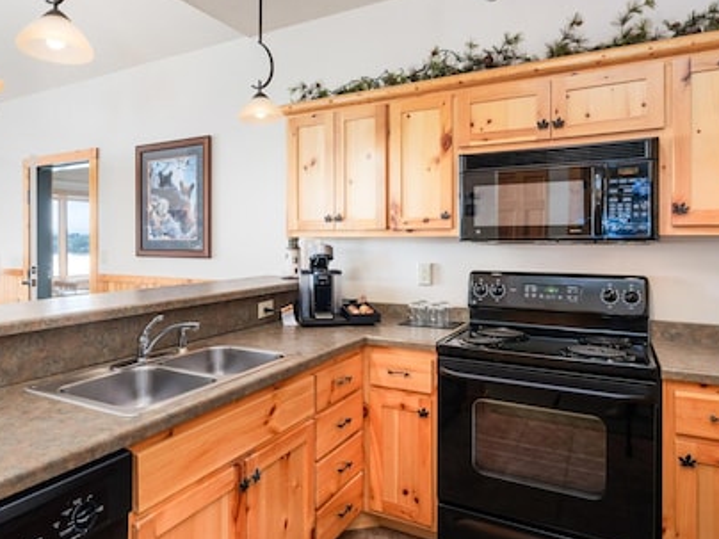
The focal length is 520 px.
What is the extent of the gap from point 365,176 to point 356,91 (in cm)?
49

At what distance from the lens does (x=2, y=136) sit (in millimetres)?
5068

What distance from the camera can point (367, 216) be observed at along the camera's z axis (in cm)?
278

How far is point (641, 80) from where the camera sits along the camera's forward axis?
2241mm

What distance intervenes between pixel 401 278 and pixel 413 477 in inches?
42.4

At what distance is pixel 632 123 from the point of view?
226 cm

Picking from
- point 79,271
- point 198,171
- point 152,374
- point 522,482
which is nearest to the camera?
point 152,374

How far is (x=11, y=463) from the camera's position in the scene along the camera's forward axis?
3.44ft

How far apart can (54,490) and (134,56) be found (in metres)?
3.77

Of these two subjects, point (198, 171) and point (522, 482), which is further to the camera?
point (198, 171)

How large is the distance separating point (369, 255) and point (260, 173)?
101cm

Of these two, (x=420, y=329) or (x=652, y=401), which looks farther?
(x=420, y=329)

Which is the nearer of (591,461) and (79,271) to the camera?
(591,461)

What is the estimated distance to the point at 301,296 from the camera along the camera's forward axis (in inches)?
110

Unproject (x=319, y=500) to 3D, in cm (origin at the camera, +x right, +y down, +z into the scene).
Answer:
(-18, 94, 222)

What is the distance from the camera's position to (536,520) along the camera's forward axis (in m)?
2.23

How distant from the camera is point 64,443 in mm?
1159

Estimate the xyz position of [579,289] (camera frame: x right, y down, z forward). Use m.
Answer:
(0.98, 0.08, 2.58)

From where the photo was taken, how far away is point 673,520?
210cm

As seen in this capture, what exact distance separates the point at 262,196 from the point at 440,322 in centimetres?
153

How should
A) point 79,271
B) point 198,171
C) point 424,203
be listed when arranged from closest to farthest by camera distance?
1. point 424,203
2. point 198,171
3. point 79,271

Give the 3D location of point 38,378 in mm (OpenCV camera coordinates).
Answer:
(-1058, 357, 1630)

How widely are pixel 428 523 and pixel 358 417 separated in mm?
535
